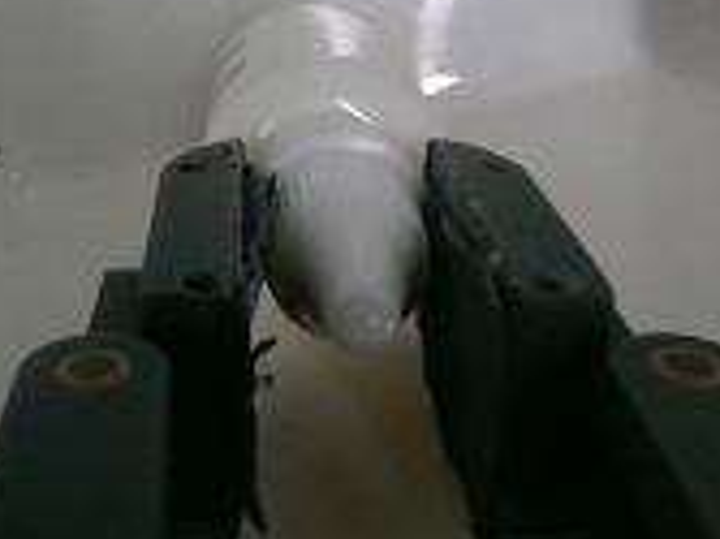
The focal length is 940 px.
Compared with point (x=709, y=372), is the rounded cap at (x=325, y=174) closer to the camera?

No.

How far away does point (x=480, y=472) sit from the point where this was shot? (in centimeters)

About 8.6 centimetres.

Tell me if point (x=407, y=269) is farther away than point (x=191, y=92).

No.

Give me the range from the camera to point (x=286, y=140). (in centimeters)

About 11.4 centimetres.

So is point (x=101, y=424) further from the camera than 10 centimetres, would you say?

No.

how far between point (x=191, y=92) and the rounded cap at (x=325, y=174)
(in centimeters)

About 7.3 centimetres.

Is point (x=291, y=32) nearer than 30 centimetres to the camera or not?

Yes.

